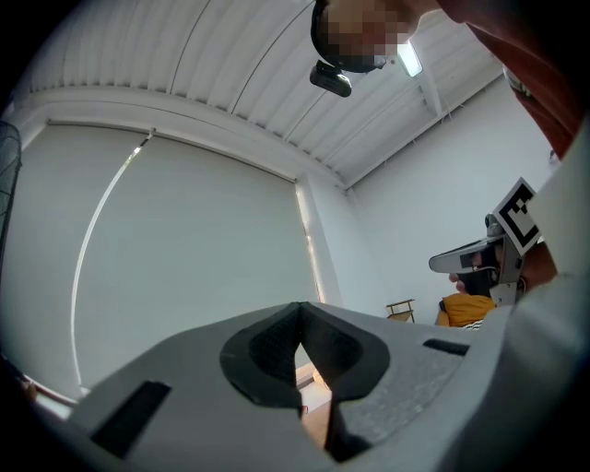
depth at the point at (385, 197): 190.4 cm.
the point at (248, 270) depth: 91.3 cm.
the point at (212, 289) or the point at (197, 135) in front: The point at (212, 289).
the point at (248, 270) ↔ the point at (336, 239) distance: 94.1 cm.
distance from the point at (360, 162) to the point at (385, 197): 73.8 cm.
